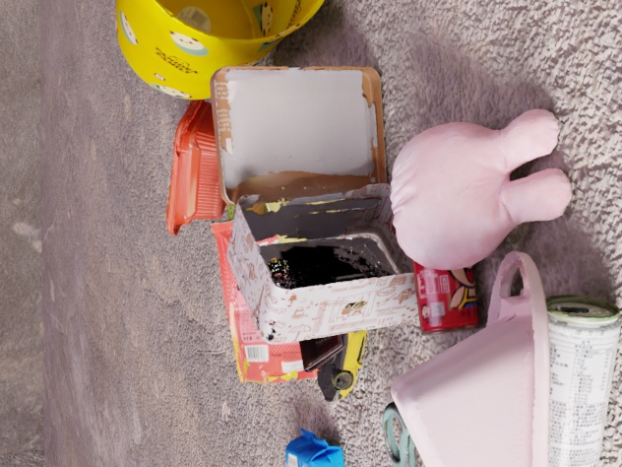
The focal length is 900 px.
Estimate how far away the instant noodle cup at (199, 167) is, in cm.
125.4
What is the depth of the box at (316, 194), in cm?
88.2
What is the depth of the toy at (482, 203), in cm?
73.0
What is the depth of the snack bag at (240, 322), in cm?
111.3
